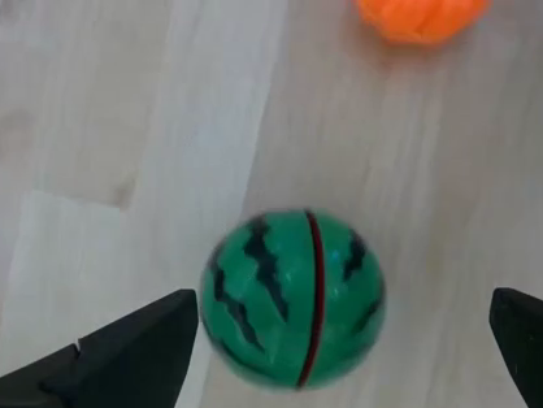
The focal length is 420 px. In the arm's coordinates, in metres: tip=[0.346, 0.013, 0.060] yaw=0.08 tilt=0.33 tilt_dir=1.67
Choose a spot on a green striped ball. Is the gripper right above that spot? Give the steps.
Green striped ball: at (296, 299)
Going straight down, the gripper lands at: (345, 303)
Error right in the picture: about -0.014 m
Error up in the picture: about 0.001 m
Picture right, in the arm's axes = (cos(yaw), sin(yaw)) = (cos(0.08), sin(0.08)) = (0.997, 0.080)
Picture up, in the arm's axes = (-sin(yaw), cos(yaw)) = (-0.080, 0.997)
Move = error right * picture right + error up * picture up = -0.014 * (0.997, 0.080) + 0.001 * (-0.080, 0.997) = (-0.014, 0.000) m
New position = tip + move = (0.346, 0.013) + (-0.014, 0.000) = (0.332, 0.013) m
Length of the move = sqrt((-0.014)^2 + 0.000^2) = 0.014 m
Lined up (within 0.02 m)? 0.014 < 0.02, so yes
